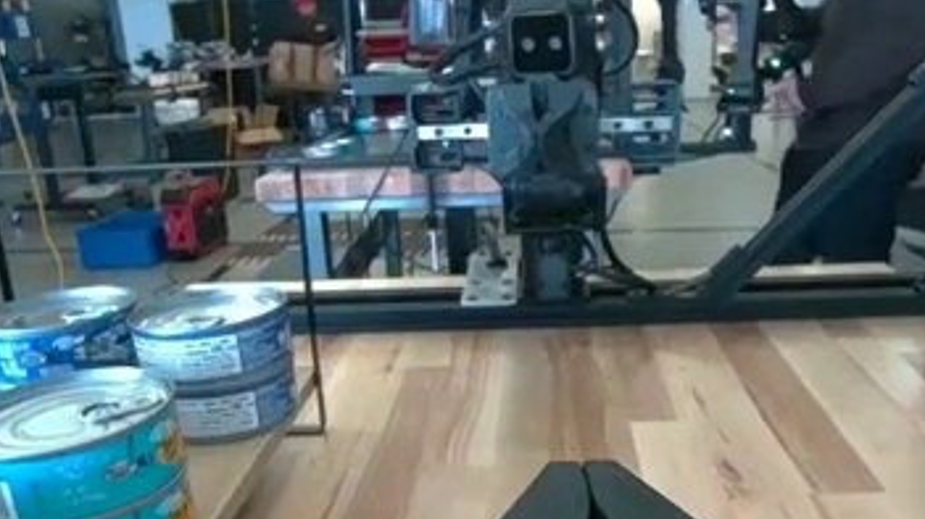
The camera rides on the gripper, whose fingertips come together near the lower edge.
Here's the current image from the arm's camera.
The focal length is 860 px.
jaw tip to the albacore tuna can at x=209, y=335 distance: 37.8 centimeters.
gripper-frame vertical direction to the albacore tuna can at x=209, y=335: Down.
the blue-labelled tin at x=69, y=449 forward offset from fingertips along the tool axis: 18.7 centimeters.
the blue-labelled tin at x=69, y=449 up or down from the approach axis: Down.
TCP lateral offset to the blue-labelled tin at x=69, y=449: 17.5 centimeters to the left.
